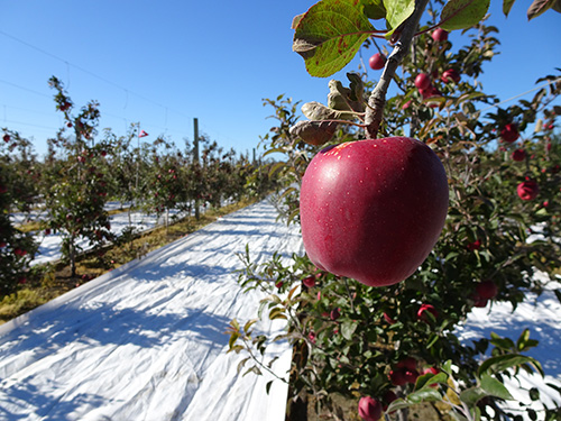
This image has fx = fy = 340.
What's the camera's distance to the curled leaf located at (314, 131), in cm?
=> 21.4 centimetres
